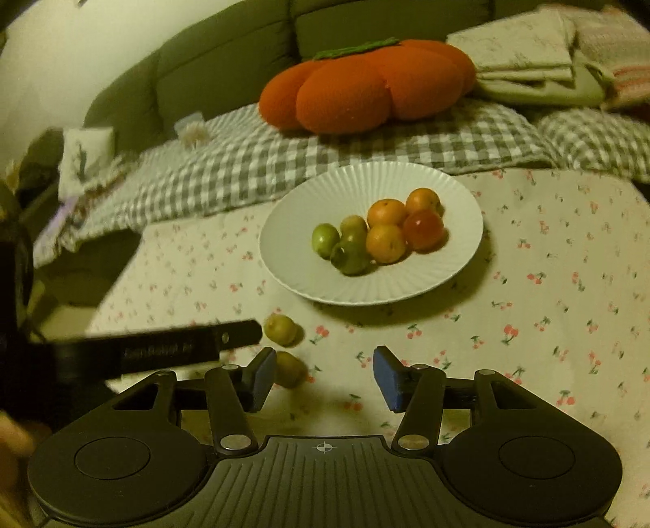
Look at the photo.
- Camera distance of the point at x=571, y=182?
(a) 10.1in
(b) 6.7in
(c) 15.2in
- a
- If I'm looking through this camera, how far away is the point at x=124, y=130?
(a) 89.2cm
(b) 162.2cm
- a
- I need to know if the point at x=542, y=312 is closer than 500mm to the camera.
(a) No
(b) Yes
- b
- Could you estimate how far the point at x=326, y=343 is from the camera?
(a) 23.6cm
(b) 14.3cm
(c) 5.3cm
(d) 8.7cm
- a
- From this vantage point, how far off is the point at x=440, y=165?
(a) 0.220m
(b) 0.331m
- b
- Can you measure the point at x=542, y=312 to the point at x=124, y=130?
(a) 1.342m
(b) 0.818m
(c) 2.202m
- a
